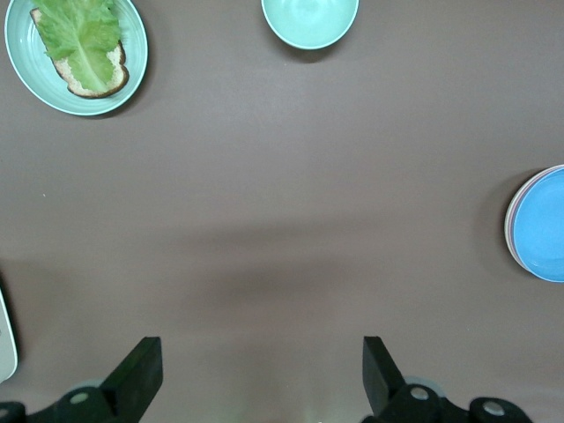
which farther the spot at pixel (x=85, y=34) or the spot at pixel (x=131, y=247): spot at pixel (x=131, y=247)
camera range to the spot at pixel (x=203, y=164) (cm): 55
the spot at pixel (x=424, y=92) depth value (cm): 54
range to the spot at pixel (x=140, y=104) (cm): 53
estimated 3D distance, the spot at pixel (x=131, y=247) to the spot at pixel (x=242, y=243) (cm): 19
